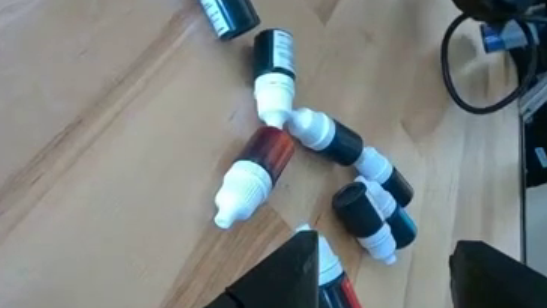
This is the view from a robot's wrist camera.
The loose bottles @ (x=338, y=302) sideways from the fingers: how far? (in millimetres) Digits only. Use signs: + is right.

-13

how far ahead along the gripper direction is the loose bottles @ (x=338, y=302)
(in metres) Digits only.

0.074

